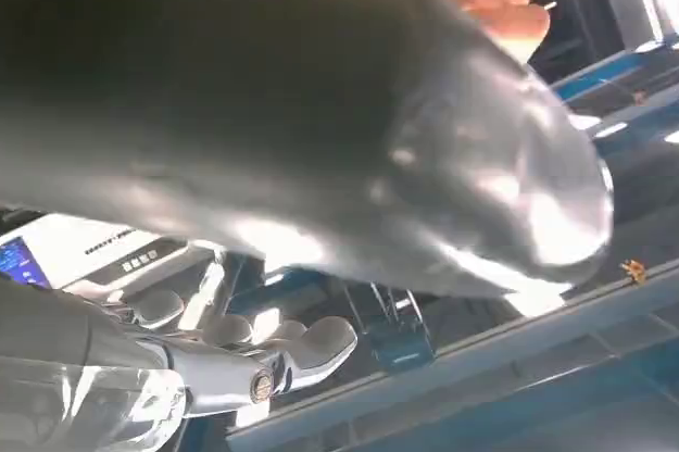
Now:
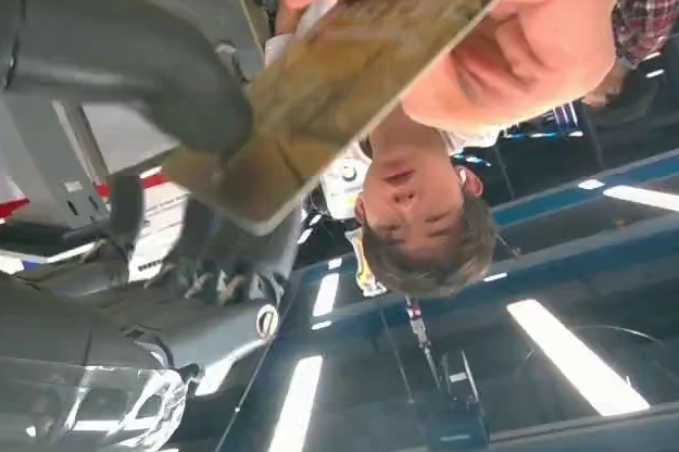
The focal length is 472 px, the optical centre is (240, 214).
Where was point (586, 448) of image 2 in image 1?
[515, 347]
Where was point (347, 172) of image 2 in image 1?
hidden
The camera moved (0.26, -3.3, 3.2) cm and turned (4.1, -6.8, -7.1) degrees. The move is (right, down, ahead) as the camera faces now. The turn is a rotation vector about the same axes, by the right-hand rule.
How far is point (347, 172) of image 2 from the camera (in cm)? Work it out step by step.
In image 1: hidden, so can't triangulate
Depth: about 196.4 cm
